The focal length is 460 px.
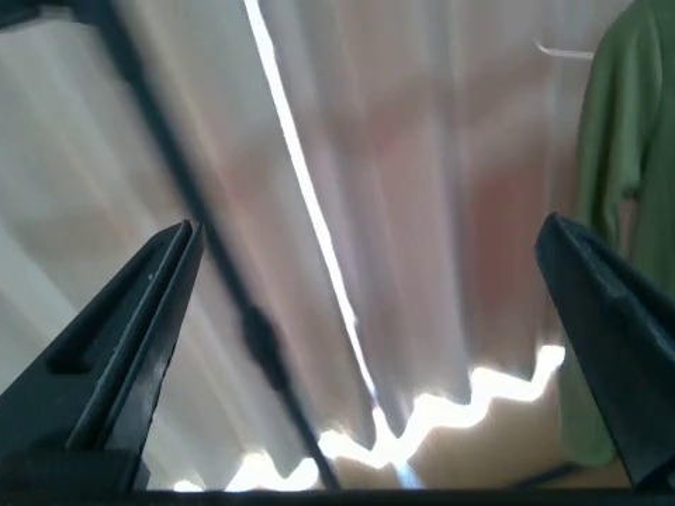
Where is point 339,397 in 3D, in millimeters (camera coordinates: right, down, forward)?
(3, 318, 997)

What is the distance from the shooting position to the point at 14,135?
1.871ft

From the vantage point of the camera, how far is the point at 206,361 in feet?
2.87

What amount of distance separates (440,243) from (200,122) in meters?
0.43

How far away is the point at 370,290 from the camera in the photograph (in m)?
0.81

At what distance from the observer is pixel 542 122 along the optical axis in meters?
0.68

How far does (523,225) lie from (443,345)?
1.001ft

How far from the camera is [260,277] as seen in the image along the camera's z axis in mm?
777

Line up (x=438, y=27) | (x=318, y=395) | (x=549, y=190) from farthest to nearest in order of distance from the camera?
(x=318, y=395) > (x=549, y=190) > (x=438, y=27)

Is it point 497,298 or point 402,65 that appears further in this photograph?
point 497,298

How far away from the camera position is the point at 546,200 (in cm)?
76.3

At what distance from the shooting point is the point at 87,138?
0.58 m

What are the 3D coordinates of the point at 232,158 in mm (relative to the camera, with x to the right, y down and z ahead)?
(-148, -133, 633)

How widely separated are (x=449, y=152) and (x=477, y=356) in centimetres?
52.6

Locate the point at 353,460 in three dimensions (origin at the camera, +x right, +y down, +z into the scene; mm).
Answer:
(38, 504, 1092)

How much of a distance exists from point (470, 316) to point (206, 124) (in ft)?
2.02

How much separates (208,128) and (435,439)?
0.88 m

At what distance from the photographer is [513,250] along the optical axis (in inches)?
32.40

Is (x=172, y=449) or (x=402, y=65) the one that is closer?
(x=402, y=65)

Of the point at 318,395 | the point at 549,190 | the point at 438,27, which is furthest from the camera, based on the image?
the point at 318,395

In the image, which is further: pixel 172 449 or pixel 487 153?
pixel 172 449

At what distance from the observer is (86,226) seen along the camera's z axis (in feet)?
2.18

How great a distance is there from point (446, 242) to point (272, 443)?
2.019ft
